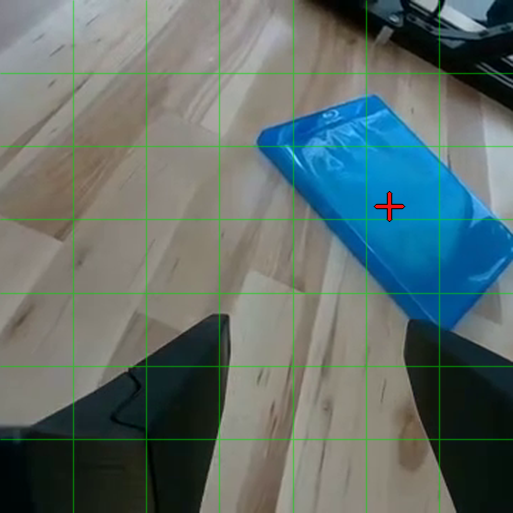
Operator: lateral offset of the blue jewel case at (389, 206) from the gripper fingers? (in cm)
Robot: right 6.1 centimeters
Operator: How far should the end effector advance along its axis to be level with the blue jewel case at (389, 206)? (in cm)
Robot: 21.5 centimeters
